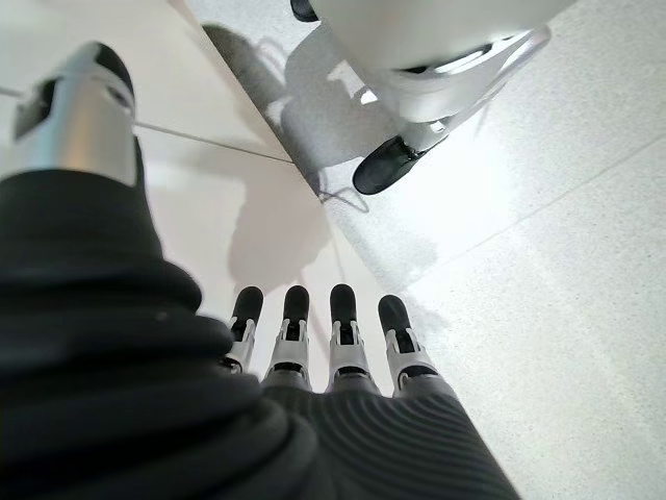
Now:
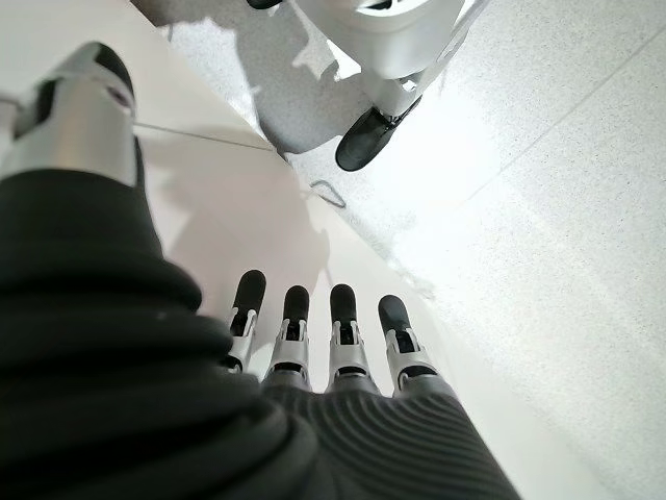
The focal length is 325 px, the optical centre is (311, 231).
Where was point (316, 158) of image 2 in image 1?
[334, 175]
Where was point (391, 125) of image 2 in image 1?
[414, 156]
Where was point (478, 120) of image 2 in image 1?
[503, 165]
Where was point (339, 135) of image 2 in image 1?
[360, 157]
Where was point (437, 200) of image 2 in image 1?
[449, 238]
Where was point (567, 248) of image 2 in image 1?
[575, 311]
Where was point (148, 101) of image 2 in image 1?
[172, 102]
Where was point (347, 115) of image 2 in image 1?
[372, 137]
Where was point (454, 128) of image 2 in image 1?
[477, 169]
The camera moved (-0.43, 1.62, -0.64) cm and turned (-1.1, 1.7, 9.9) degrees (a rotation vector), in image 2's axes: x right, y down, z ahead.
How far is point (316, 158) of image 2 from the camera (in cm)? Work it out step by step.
Match in image 1: (334, 175)
Lens distortion: small
With the camera's turn undone = (334, 175) rotated by (1.1, -1.7, -9.9) degrees = (314, 166)
Parallax in y = 166 - 158 = 8 px, too small to triangulate
Depth ~ 59.7 cm
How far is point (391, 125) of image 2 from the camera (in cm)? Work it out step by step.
Match in image 1: (414, 156)
Lens distortion: small
With the camera's turn undone = (414, 156) rotated by (1.1, -1.7, -9.9) degrees = (389, 134)
Parallax in y = 134 - 125 = 9 px, too small to triangulate
Depth ~ 53.2 cm
